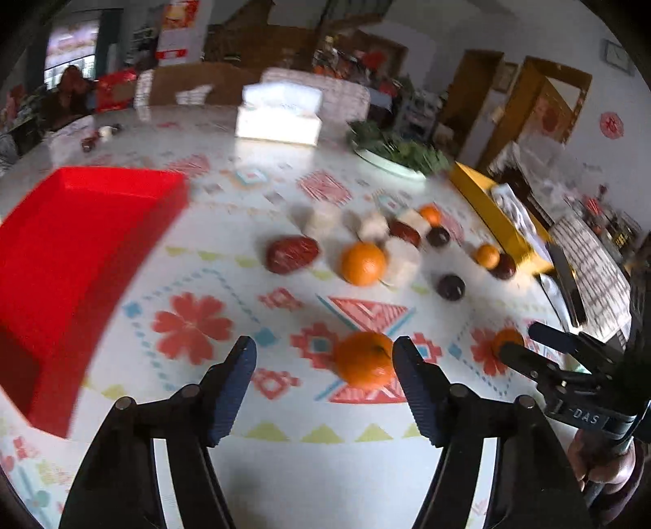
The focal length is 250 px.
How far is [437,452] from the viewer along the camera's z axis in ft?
0.39

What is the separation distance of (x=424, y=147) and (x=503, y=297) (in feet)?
1.01

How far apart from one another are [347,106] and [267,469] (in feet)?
3.25

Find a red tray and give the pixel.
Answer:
(73,244)

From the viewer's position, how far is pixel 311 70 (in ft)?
6.30

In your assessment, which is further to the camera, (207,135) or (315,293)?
(207,135)

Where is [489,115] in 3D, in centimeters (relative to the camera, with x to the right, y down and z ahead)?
(183.7, -177.1, 191.4)

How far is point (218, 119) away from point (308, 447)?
580 millimetres

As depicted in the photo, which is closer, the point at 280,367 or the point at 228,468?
the point at 228,468

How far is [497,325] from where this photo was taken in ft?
0.69

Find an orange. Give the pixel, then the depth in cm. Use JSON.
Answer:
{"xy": [363, 359], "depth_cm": 12.6}

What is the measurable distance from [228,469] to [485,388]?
0.19m

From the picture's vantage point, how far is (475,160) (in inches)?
90.64

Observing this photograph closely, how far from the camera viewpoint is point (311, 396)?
0.13 metres

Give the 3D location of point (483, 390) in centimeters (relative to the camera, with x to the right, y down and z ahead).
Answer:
(12.8, 9.3, 15.6)

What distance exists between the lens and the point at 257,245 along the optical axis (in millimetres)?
202

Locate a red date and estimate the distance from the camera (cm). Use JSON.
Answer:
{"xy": [291, 254], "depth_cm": 17.7}

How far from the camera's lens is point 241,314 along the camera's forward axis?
15.6cm

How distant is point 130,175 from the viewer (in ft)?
0.60

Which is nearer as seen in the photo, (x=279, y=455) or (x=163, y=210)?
(x=279, y=455)

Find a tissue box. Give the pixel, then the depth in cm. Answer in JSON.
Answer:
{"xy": [280, 118], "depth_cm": 34.5}
